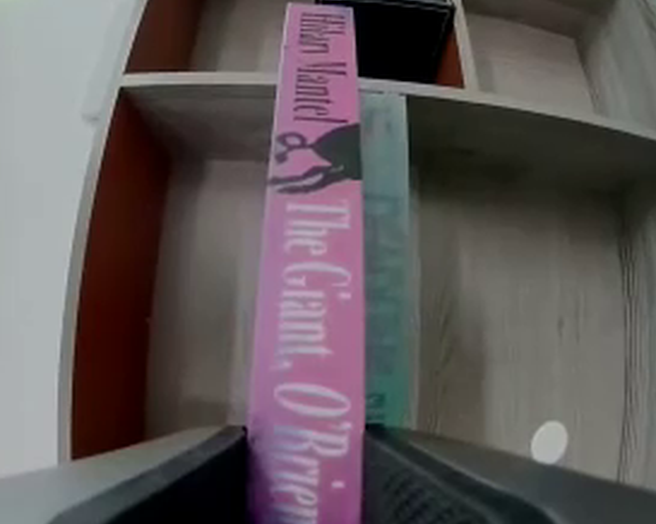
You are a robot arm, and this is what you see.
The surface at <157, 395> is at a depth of 30.4 centimetres.
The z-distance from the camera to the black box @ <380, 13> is 24.4 centimetres.
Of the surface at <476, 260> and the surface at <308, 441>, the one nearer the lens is the surface at <308, 441>.
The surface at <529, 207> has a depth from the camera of 36.1 centimetres.
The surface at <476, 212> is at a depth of 35.4 centimetres.
